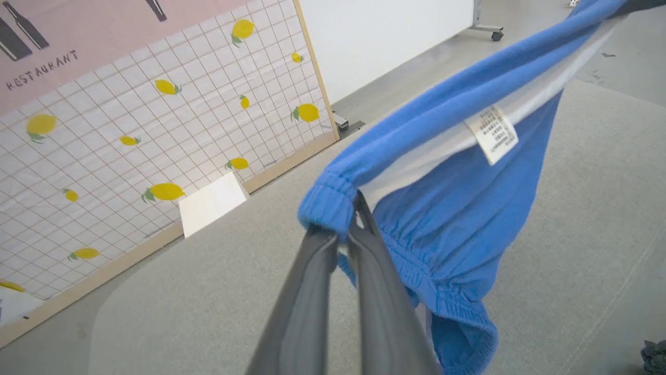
- camera to the surface at column 73, row 142 distance pls
1) 667mm
2) 354mm
- 1)
- camera to the surface at column 110, row 117 distance pls
1) 686mm
2) 344mm
- 1)
- camera to the surface at column 417, row 61 distance pls
1) 1462mm
2) 2744mm
3) 415mm
4) 779mm
- 1)
- camera to the surface at column 205, row 255 distance pls
1) 439mm
2) 247mm
3) 139mm
4) 79mm
- 1)
- camera to the surface at column 417, row 27 distance pls
1) 899mm
2) 1328mm
- 2)
- camera to the surface at column 66, row 321 distance pls
1) 854mm
2) 434mm
3) 112mm
4) 220mm
- 1)
- Quick one: depth of the surface at column 325, row 108?
1) 670mm
2) 1057mm
3) 424mm
- 2)
